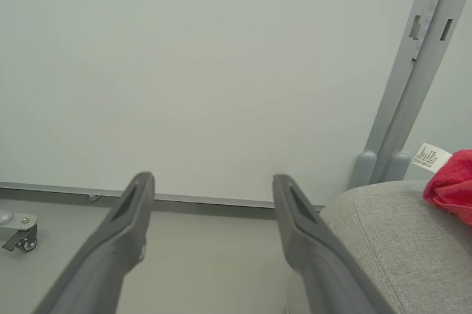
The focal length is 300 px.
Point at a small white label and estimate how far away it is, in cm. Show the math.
Location: (432, 157)
Endpoints: (417, 152), (444, 164)
Size in pixels = √((444 - 417)² + (164 - 152)²) = 30 px
True size ≈ 3.1 cm
Distance = focal length × true size / size in pixels = 300 × 3.1 / 30 = 31.0 cm
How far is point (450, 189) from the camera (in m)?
0.28
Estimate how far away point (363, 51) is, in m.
0.52
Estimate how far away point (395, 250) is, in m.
0.28
